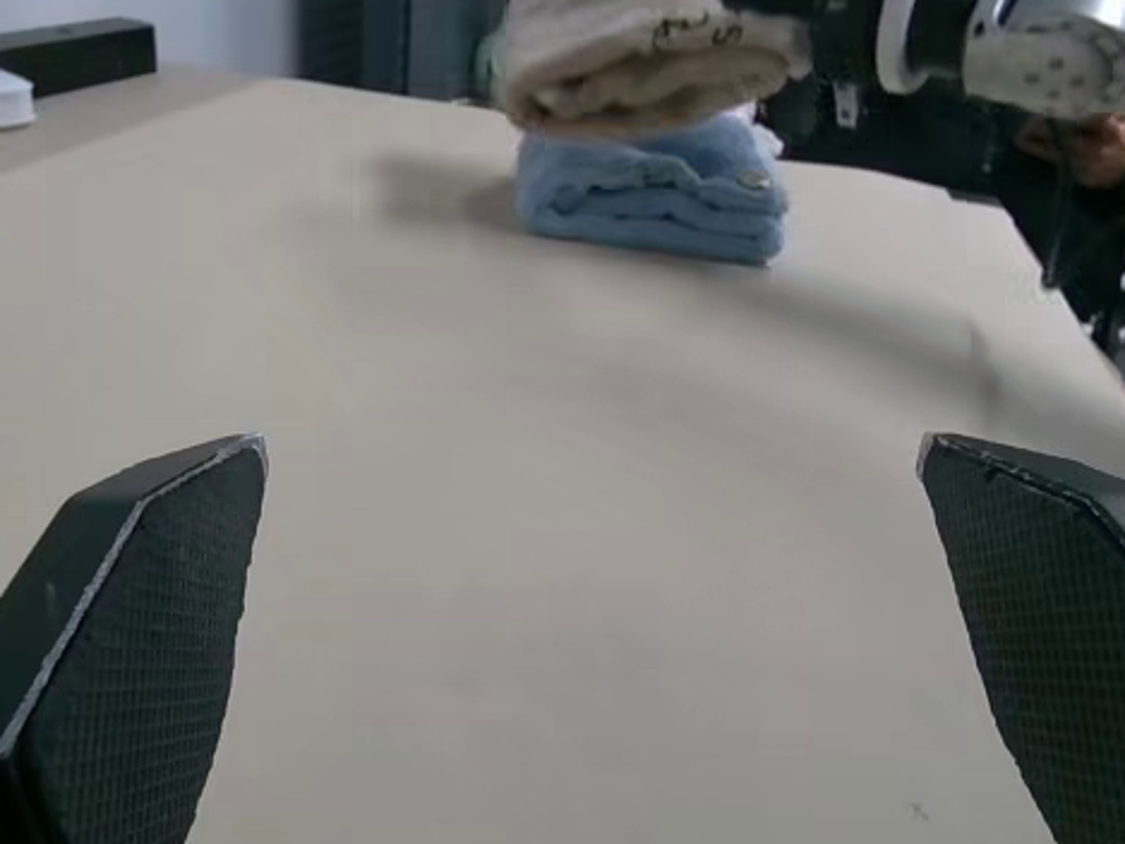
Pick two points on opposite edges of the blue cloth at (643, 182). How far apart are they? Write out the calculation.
Physical size ~ 14.3 cm
Edges: (520, 173), (783, 193)
Apparent size = sqrt((783 - 520)**2 + (193 - 173)**2) = 264 px
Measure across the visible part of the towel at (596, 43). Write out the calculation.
Physical size ~ 13.3 cm
Edges: (495, 61), (755, 16)
Apparent size = sqrt((755 - 495)**2 + (61 - 16)**2) = 264 px
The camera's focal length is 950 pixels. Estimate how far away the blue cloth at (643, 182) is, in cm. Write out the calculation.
Distance = focal length * physical size / apparent size = 950 * 14.3 / 264 = 51.5 cm
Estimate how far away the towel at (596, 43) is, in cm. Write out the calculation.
Distance = focal length * physical size / apparent size = 950 * 13.3 / 264 = 47.9 cm
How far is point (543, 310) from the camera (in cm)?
42.7
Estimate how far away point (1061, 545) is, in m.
0.08
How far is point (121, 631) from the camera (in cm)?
7.0
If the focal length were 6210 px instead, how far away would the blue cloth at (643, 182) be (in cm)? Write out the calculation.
Distance = focal length * physical size / apparent size = 6210 * 14.3 / 264 = 336.4 cm
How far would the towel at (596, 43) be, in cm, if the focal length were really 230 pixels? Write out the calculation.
Distance = focal length * physical size / apparent size = 230 * 13.3 / 264 = 11.6 cm
